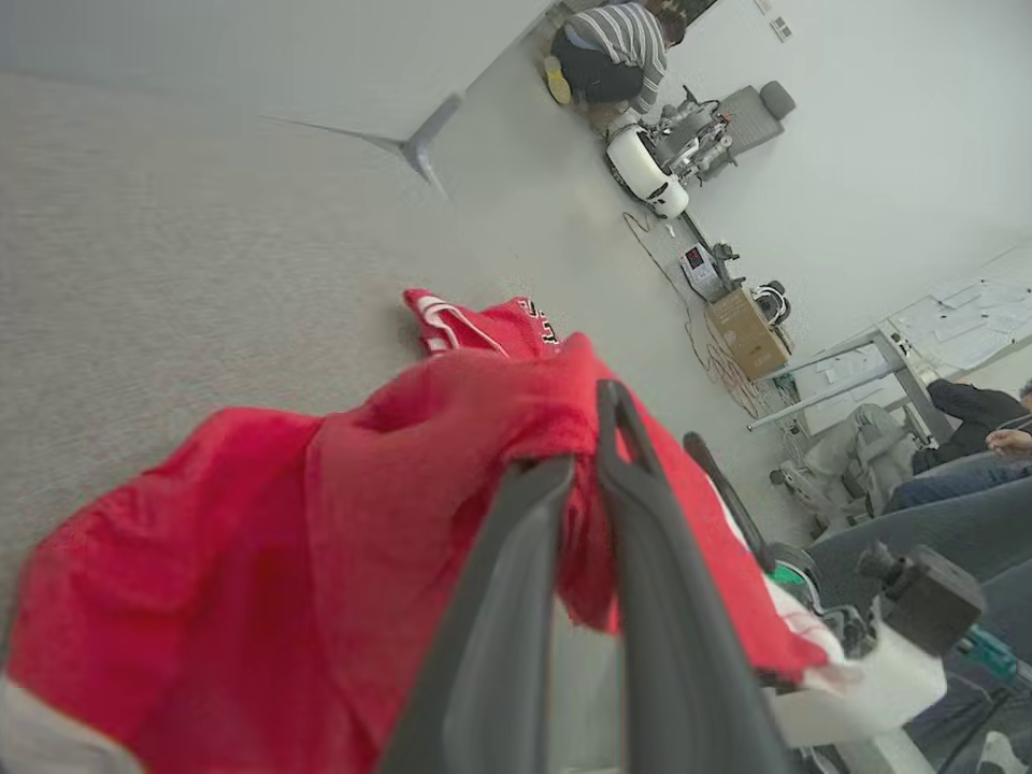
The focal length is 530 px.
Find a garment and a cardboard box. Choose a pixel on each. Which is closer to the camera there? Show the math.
Garment: pixel (618, 28), depth ≈ 220.4 cm
Cardboard box: pixel (757, 347), depth ≈ 274.1 cm
Depths: 220.4 < 274.1
Closer: garment
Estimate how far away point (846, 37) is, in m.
2.691
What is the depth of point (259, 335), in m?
0.264
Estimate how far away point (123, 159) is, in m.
0.253
